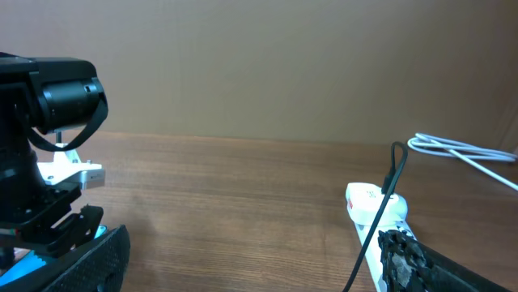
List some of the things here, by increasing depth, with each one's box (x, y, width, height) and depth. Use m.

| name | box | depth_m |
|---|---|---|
| white plastic device | [346, 182, 70, 110] | 0.337 |
| coiled white cable | [407, 133, 111, 58] | 0.608 |

